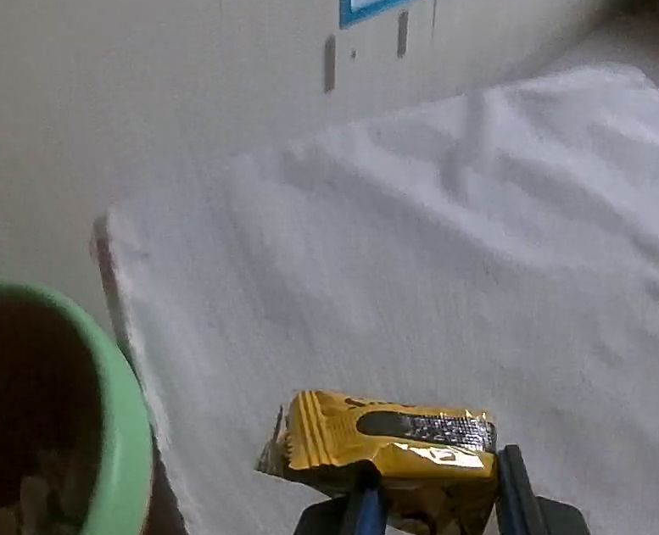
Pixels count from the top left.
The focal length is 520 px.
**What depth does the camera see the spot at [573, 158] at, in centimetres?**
37.8 cm.

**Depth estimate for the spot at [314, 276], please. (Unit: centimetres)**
30.7 cm.

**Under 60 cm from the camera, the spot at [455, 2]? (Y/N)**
N.

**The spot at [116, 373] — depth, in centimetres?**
23.9 cm.

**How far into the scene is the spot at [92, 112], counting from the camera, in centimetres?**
45.5 cm.

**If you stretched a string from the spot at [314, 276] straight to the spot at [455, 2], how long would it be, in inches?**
30.9 in.

